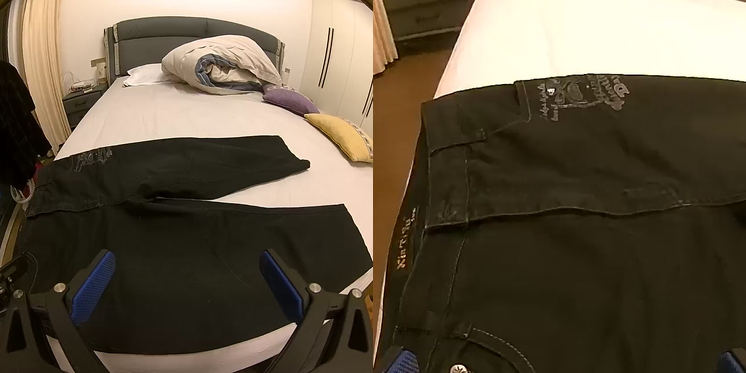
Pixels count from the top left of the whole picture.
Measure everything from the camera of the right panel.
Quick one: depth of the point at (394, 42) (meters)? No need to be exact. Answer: 1.62 meters from the camera.
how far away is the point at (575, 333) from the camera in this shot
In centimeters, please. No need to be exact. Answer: Its depth is about 20 centimeters.
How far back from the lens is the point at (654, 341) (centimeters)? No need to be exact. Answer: Depth: 19 centimeters.
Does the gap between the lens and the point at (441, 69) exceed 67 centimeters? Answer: Yes
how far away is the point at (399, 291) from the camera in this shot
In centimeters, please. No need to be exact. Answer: The point at (399, 291) sits about 22 centimeters away.
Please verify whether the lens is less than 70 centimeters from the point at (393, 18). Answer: No
